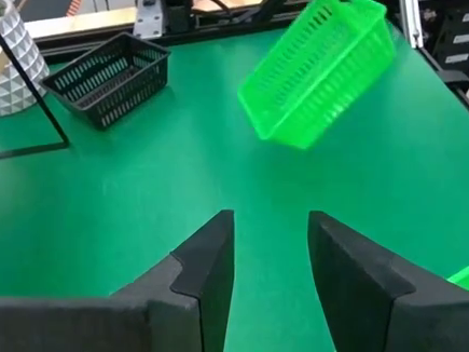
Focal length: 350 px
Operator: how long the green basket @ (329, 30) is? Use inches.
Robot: Estimated 6.4in.
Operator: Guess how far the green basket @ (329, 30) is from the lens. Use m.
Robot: Roughly 0.378m from the viewpoint.
